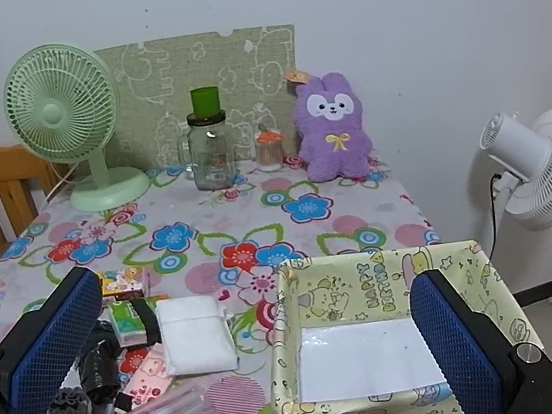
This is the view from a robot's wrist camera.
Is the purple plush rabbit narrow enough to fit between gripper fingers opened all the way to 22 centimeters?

Yes

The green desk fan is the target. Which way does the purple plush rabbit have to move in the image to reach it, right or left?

left

